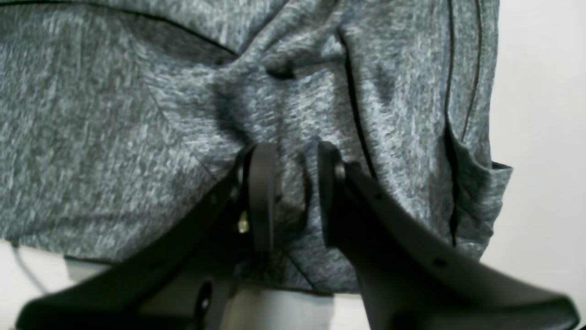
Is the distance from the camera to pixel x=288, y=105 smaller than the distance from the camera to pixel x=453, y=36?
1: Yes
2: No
1
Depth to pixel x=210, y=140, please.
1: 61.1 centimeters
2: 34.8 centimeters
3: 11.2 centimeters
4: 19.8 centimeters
3
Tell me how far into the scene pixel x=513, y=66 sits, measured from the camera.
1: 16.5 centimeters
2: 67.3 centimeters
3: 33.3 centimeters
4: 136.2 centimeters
1
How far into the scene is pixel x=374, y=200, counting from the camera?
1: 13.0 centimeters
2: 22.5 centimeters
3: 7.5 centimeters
3
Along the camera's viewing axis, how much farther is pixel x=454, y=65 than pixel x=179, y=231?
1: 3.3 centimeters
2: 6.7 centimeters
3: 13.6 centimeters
2
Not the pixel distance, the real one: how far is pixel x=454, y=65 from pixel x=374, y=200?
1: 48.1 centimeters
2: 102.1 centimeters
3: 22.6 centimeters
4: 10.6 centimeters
4
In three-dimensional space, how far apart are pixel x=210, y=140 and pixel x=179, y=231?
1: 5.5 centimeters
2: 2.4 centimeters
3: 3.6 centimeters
1
